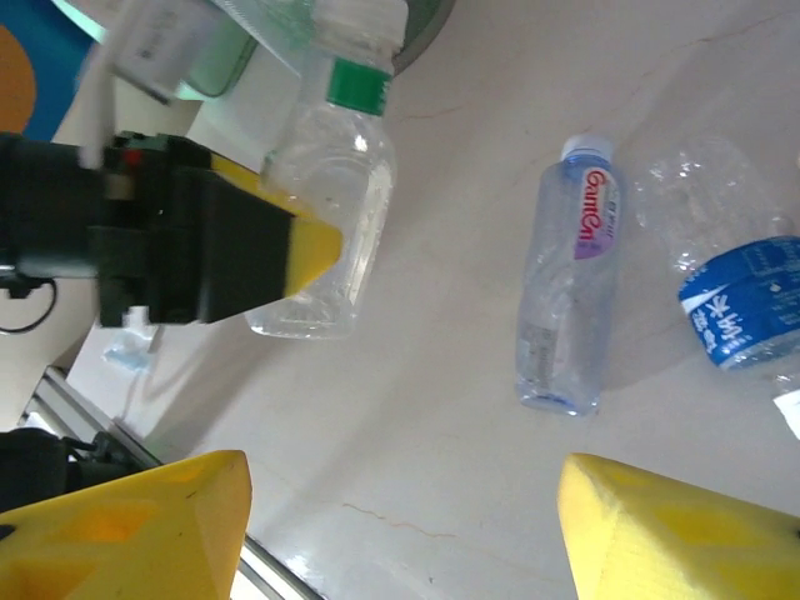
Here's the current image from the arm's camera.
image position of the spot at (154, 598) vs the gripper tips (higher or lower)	lower
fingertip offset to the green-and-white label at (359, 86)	left 19 mm / up 60 mm / forward 154 mm
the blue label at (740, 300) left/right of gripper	right
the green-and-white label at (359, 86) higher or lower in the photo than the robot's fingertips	higher
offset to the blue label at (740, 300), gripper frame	right 159 mm / down 31 mm / forward 138 mm
